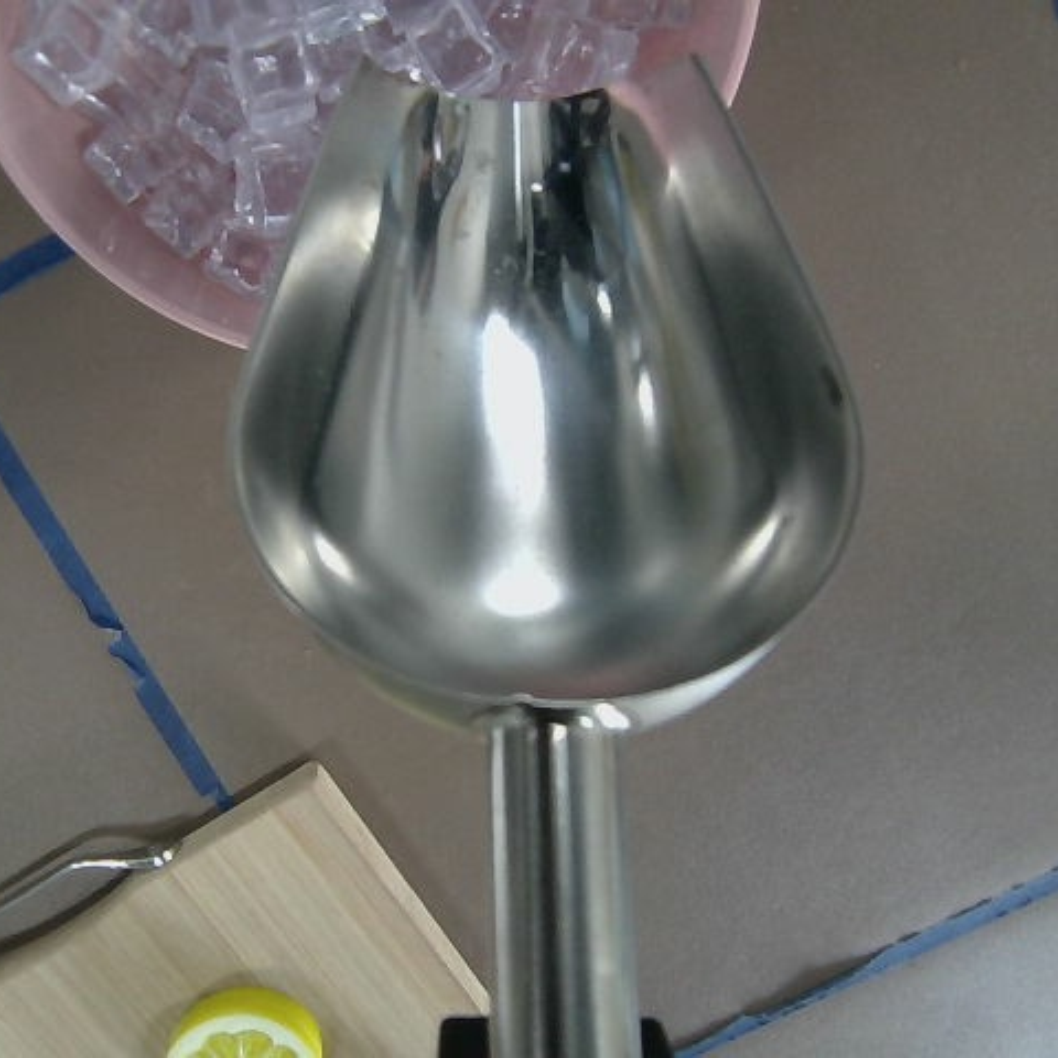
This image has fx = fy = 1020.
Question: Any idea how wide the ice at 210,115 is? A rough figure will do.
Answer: 2 centimeters

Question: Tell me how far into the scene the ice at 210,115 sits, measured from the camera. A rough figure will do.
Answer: 29 centimeters

